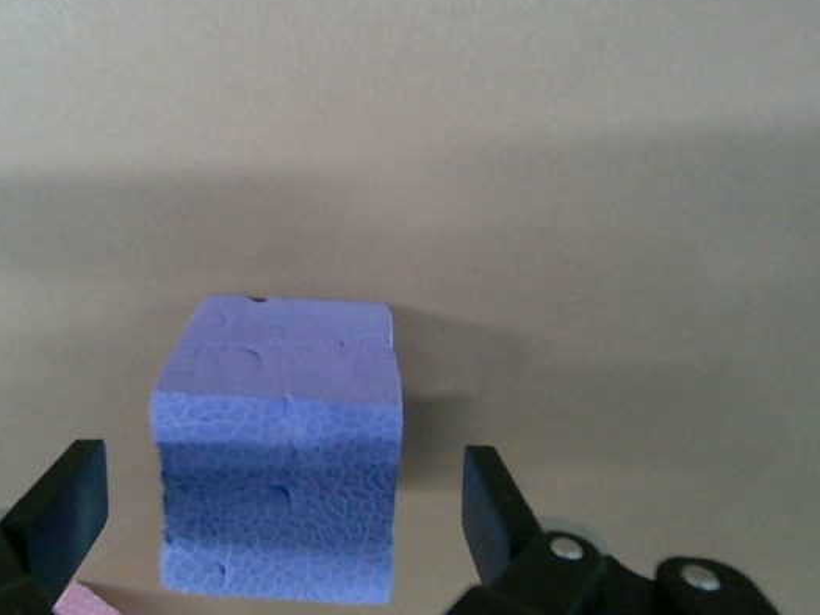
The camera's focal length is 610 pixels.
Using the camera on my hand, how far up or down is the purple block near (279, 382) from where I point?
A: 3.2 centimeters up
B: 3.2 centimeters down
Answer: A: 3.2 centimeters up
